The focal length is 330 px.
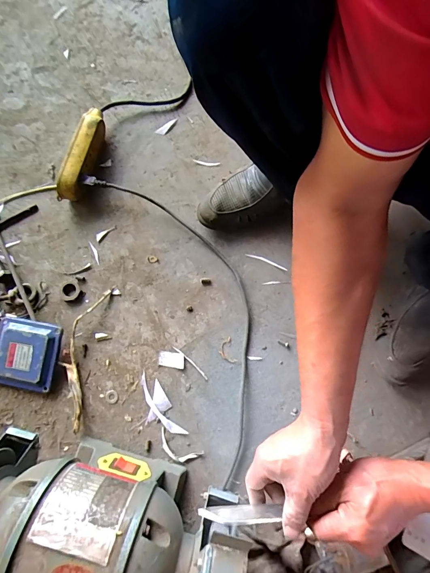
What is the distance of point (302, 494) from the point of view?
1.076 feet

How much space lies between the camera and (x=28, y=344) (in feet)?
1.775

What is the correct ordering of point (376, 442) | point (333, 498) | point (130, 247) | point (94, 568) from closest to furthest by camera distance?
point (94, 568), point (333, 498), point (376, 442), point (130, 247)

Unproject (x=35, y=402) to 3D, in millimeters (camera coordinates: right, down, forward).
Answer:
(-303, 194, 547)

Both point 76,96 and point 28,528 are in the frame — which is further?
point 76,96

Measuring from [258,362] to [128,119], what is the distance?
0.596m

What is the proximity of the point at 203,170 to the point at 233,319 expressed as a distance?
316mm

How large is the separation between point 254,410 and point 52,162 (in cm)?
65.2

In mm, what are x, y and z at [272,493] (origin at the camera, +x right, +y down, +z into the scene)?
(68, 245, 385)

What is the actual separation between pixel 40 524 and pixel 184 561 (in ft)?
0.495

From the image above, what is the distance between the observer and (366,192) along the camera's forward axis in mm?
290

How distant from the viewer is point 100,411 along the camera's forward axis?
0.540 meters

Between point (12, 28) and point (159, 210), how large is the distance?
770 mm

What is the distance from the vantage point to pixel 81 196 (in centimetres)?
64.2

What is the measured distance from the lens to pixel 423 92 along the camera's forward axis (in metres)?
0.201

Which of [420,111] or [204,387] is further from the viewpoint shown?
[204,387]

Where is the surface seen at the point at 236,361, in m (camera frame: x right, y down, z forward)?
(0.036, 0.127, 0.553)

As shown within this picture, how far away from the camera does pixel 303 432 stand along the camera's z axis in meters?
0.340

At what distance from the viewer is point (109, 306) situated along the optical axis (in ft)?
1.935

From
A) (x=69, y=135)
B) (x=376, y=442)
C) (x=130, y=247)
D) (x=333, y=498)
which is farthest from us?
(x=69, y=135)

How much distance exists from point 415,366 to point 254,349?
0.827 feet

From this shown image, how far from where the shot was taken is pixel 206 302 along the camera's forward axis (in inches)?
23.18
